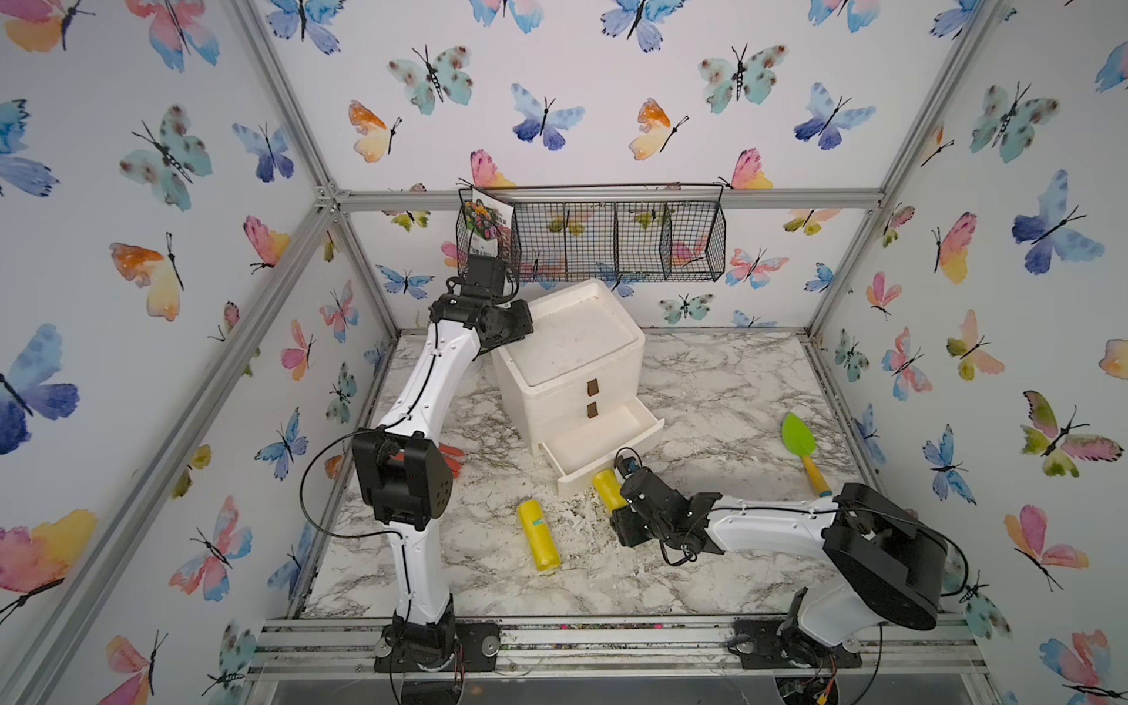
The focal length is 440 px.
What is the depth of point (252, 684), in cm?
72.8
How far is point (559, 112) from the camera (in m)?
0.843
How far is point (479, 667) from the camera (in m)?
0.730
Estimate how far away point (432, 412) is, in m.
0.533
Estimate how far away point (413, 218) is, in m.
1.011
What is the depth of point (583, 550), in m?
0.859
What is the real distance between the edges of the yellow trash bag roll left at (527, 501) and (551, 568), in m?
0.137
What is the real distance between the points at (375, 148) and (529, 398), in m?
0.594
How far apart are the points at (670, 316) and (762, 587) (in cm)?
70.7
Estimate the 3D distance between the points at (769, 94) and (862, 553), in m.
0.799
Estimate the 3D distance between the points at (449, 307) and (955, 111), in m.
0.960
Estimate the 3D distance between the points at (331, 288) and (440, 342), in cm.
58.3
